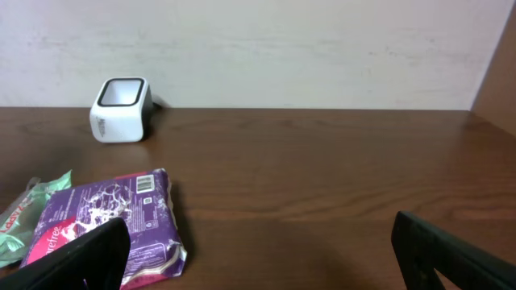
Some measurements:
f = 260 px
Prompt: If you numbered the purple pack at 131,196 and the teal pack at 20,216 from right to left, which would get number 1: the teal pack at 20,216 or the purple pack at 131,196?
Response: the purple pack

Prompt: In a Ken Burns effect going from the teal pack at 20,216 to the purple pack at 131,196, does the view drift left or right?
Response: right

